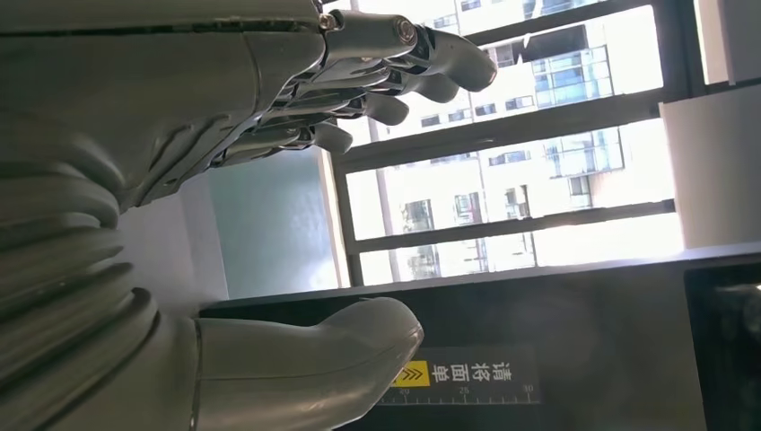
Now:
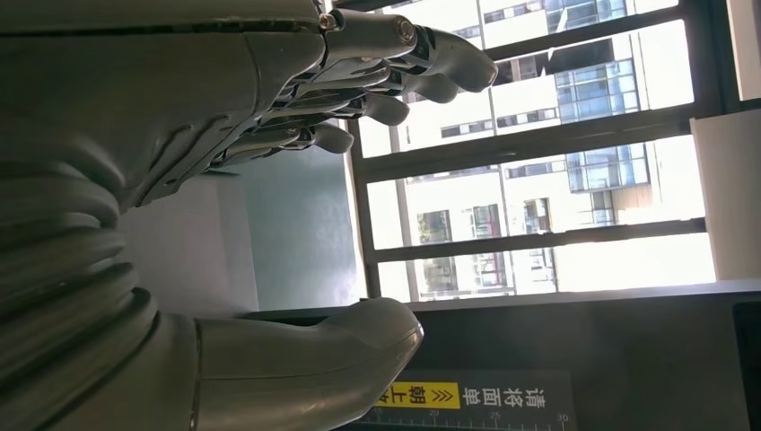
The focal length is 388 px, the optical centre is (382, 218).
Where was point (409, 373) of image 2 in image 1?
hidden
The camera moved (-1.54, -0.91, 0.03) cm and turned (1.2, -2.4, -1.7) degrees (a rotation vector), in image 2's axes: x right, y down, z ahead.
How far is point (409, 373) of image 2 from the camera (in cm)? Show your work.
Same point in image 1: hidden, so can't triangulate
Estimated depth: about 33.5 cm
